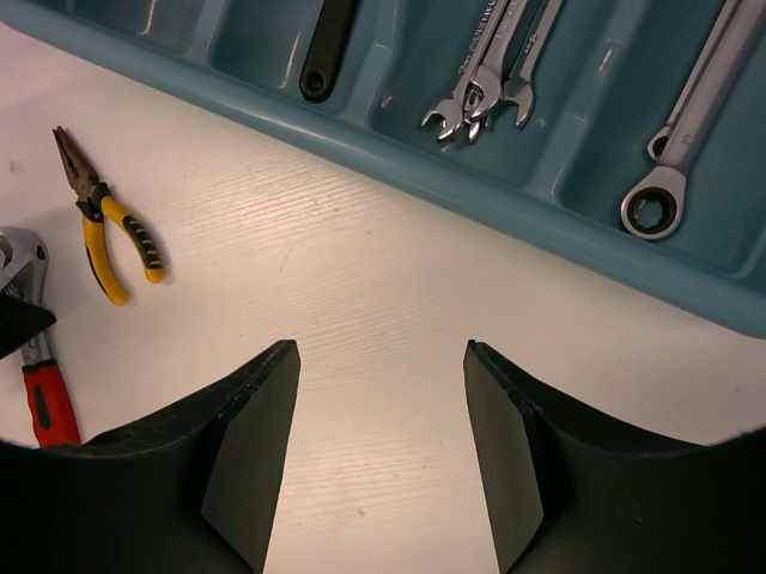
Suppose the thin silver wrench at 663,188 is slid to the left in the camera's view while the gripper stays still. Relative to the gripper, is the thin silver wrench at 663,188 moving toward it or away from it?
Toward it.
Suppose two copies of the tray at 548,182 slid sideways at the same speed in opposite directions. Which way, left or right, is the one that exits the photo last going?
Left.
